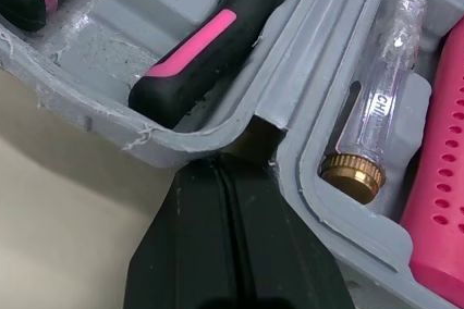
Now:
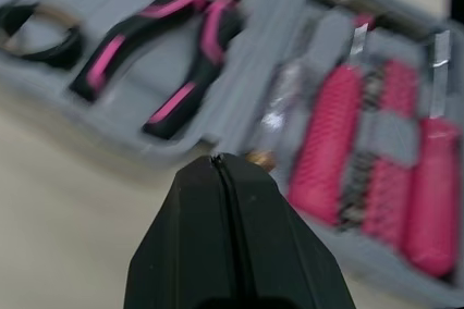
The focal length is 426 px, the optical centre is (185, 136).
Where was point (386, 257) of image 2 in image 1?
out of view
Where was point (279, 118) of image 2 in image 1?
[386, 89]
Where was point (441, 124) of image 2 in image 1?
out of view
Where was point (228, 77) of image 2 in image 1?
[300, 7]
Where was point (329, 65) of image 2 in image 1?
out of view
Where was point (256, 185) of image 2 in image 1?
on the gripper
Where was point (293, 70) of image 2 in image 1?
[408, 2]
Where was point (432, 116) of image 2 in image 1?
out of view
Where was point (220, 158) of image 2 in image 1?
on the gripper
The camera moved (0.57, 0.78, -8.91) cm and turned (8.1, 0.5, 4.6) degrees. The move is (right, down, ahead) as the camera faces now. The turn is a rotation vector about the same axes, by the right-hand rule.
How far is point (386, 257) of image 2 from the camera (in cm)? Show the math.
Same point in image 1: out of view, so can't triangulate
Depth by eye ≈ 16.8 cm
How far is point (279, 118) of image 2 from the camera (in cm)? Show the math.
Same point in image 1: (386, 89)
Lens distortion: small
Corrected for the turn = (386, 89) rotated by (-8.1, -0.5, -4.6) degrees = (378, 134)
Parallax in x = 378 - 279 = 99 px
Pixels from centre = 378 - 185 = 193 px
Depth = (focal length · move right - pixels from centre · move ahead) / parallax = (426 · 0.57 - 193 · (-8.91)) / 99 = (242.82 - (-1719.63)) / 99 = 1962.45 / 99 = 19.8 cm
